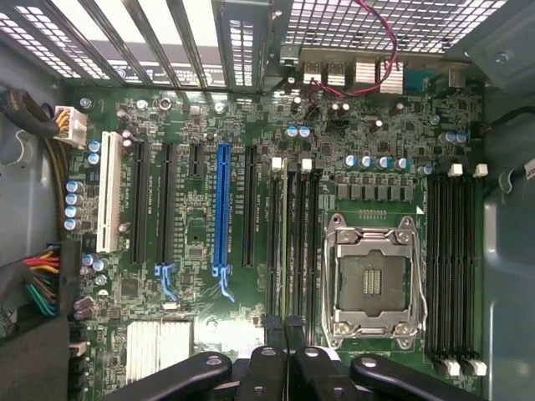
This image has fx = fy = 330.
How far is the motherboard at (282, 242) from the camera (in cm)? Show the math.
Actual span ≈ 30.6 cm
Endpoints: (82, 244), (480, 241)
Span in the image = √((480 − 82)² + (244 − 241)²) = 398 px
Distance from the camera = focal length × actual span ÷ span in the image = 330 × 30.6 ÷ 398 = 25.4 cm
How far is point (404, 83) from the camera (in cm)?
25.5
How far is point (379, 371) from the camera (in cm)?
9.7
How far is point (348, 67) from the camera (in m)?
0.24
